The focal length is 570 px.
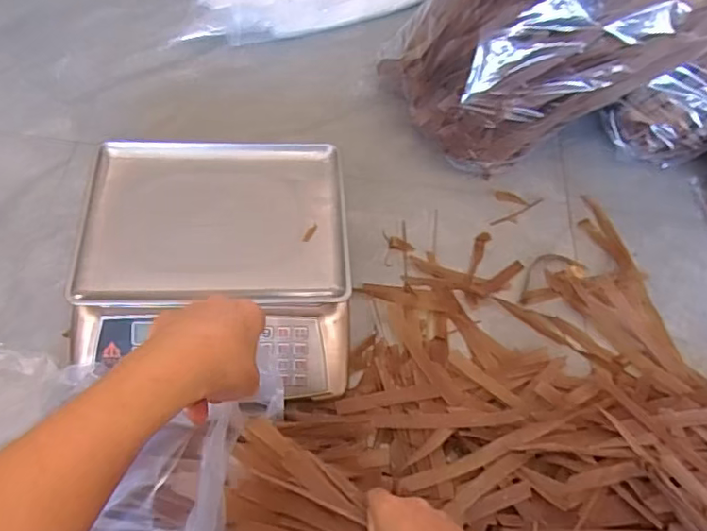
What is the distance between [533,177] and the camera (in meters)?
0.917

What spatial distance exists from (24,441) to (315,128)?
73.8cm

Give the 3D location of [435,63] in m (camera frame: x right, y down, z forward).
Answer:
(0.119, -0.294, 0.821)

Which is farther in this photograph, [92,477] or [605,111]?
[605,111]

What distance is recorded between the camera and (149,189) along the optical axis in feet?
2.267

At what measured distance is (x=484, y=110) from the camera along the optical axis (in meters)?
0.810

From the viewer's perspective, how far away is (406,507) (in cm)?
42.2

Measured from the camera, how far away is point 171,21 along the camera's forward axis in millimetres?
964

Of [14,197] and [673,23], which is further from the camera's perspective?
[14,197]

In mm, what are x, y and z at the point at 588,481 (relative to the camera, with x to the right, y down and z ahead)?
(255, 234, 657)

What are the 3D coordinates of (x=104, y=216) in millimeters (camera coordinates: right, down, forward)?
(-303, -59, 663)

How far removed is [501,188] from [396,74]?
0.243m

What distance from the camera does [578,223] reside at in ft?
2.893

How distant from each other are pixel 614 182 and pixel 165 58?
0.771 meters

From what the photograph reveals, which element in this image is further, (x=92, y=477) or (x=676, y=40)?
(x=676, y=40)

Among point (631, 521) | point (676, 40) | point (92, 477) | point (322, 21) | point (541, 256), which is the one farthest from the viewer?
point (322, 21)

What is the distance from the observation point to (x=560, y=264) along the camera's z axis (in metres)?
0.839

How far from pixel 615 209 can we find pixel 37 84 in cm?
94.4

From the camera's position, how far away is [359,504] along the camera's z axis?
17.66 inches

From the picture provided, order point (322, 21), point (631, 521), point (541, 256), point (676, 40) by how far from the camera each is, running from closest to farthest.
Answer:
1. point (631, 521)
2. point (676, 40)
3. point (541, 256)
4. point (322, 21)

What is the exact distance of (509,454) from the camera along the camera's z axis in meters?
0.671

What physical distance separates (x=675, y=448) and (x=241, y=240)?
553 millimetres

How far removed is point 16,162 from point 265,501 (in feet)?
2.145
